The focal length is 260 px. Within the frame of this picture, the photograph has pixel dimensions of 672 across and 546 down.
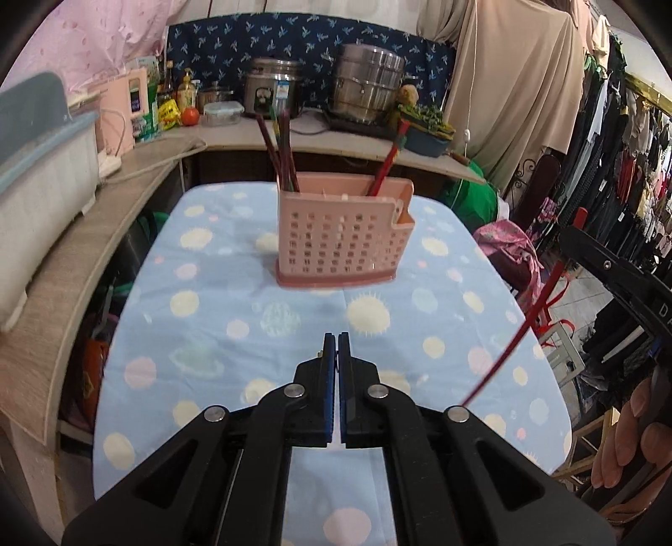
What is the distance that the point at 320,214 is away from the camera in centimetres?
28.8

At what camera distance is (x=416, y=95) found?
0.912m

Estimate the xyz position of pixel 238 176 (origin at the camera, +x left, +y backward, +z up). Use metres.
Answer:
(0.354, -0.844, 0.346)

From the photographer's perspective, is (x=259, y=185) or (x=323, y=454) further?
(x=259, y=185)

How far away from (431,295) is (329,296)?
0.549 ft

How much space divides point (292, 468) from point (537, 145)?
1728 millimetres

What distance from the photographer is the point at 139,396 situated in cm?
20.7

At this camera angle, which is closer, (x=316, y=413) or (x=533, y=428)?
(x=316, y=413)

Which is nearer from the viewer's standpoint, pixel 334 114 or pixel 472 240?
pixel 472 240

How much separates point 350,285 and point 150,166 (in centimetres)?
52.9

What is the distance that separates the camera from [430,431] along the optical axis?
64 mm

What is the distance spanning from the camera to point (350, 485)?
0.194 meters

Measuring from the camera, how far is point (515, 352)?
1.111ft

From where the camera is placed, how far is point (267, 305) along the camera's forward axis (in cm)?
33.7

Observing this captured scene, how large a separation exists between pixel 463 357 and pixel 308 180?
32.1 cm

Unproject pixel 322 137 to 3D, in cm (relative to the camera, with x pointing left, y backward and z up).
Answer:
(4.7, -79.8, 46.0)

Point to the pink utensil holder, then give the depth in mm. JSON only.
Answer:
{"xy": [342, 239], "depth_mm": 321}

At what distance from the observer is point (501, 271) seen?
1.058 meters

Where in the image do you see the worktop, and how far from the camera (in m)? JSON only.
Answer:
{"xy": [201, 318], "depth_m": 0.300}
